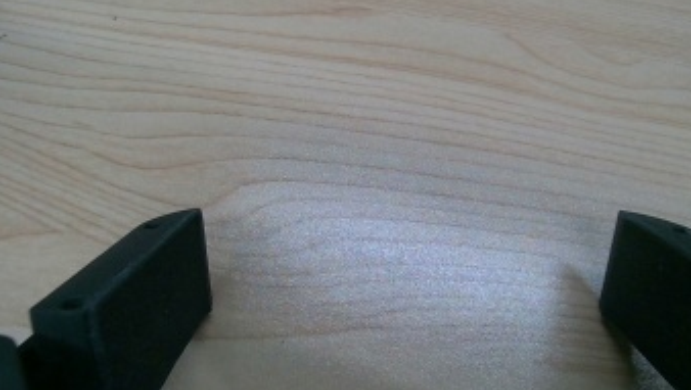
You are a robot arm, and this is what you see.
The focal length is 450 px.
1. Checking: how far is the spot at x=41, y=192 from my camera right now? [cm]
8.3
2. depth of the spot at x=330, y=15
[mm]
104
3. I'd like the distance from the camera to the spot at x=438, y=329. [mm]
70
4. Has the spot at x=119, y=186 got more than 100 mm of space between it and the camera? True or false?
false
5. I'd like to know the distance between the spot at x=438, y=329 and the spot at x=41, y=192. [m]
0.075
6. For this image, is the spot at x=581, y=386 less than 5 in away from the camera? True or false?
true
